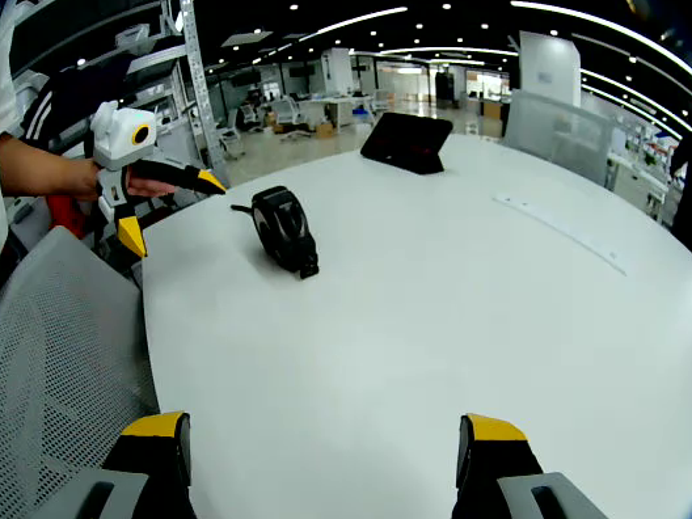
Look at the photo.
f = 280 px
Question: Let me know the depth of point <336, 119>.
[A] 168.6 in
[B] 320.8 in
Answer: [A] 168.6 in

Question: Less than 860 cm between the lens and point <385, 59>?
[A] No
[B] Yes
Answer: [B] Yes

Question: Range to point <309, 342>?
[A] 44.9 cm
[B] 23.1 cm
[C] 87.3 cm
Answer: [B] 23.1 cm

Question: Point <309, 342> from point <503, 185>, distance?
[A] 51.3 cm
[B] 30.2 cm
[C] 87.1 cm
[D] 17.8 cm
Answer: [A] 51.3 cm

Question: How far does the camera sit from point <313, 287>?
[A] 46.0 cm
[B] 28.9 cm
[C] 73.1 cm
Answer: [B] 28.9 cm

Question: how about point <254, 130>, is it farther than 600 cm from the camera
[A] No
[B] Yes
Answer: [A] No

